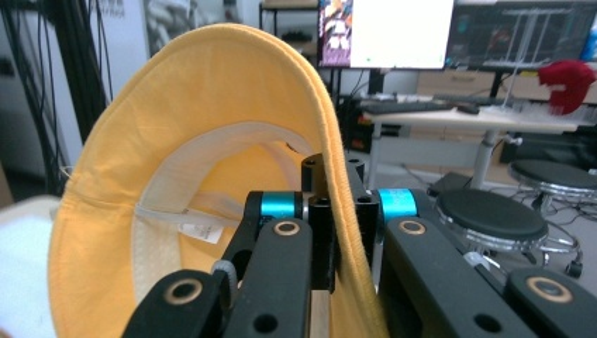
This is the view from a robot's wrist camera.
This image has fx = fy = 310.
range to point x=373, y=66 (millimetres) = 1524
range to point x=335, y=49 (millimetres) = 1540
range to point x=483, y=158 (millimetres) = 1653
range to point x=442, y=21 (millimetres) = 1391
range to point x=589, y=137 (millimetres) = 2042
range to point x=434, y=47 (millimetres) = 1435
